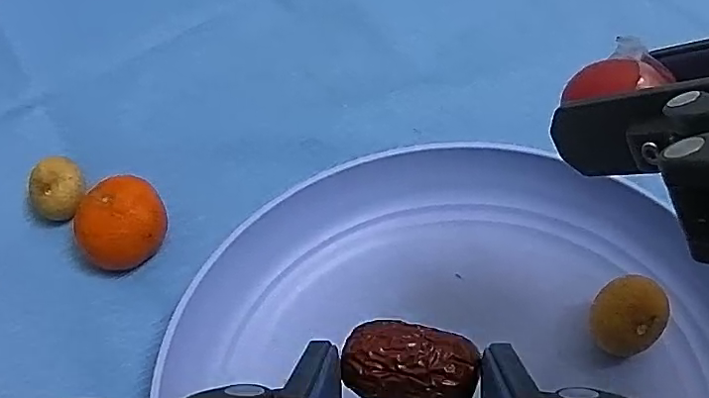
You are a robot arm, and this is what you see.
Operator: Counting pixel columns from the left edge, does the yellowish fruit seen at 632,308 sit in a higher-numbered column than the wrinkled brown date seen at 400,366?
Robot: yes
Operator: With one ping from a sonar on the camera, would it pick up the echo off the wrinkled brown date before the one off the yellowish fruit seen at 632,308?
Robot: yes
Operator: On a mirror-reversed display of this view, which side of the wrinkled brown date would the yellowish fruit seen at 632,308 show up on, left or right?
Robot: left
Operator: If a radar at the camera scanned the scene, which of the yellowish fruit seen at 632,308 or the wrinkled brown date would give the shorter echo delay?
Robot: the wrinkled brown date
